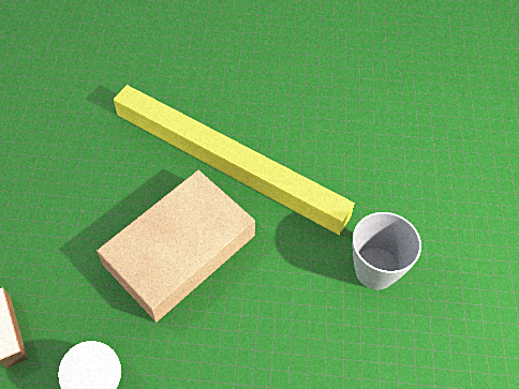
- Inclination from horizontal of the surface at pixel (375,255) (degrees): 0
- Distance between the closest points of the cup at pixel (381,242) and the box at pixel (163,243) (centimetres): 7.8
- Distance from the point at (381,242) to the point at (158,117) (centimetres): 22.0
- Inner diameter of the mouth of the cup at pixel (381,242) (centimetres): 4.6
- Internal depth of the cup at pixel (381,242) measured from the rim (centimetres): 4.3
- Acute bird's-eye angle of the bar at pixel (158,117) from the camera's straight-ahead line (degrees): 60
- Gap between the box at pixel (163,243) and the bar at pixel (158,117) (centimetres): 2.3
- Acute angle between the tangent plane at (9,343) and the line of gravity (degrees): 90
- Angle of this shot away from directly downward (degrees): 31
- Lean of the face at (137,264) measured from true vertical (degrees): 90
